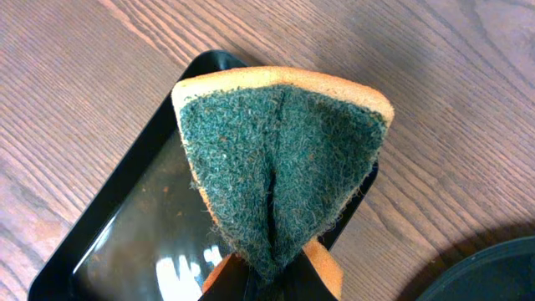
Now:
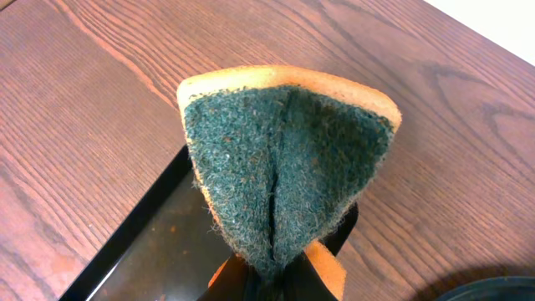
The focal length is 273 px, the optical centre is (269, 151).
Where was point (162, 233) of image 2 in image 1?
[154, 194]
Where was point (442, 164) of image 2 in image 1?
[475, 109]
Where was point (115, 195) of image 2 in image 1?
[98, 153]
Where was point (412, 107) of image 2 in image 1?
[443, 40]
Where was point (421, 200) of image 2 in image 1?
[448, 151]
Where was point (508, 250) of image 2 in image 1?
out of view
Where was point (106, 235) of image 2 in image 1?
[91, 197]
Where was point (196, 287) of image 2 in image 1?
[195, 248]
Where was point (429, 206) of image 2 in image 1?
[456, 158]
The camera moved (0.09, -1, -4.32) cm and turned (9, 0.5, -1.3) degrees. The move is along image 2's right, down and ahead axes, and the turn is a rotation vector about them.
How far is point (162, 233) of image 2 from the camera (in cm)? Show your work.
Same point in image 1: (154, 194)
Lens distortion: small
Without the rotation = (154, 194) rotated by (-9, -0.5, 1.3) degrees = (145, 237)
Shift in x = 145 − 162 = -17 px
Pixels from centre = 145 − 269 = -124 px
Depth = (focal length × move right − pixels from centre × move ahead) ÷ shift = (273 × 0.09 − (-124) × (-4.32)) ÷ (-17) = (24.57 − 535.68) ÷ (-17) = -511.11 ÷ (-17) = 30.1 cm
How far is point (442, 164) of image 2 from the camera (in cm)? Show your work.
Same point in image 1: (475, 109)
Lens distortion: small
Without the rotation = (475, 109) rotated by (-9, -0.5, 1.3) degrees = (470, 157)
Shift in x = 470 − 442 = 28 px
Pixels from centre = 470 − 269 = 201 px
Depth = (focal length × move right − pixels from centre × move ahead) ÷ shift = (273 × 0.09 − 201 × (-4.32)) ÷ 28 = (24.57 − (-868.32)) ÷ 28 = 892.89 ÷ 28 = 31.9 cm
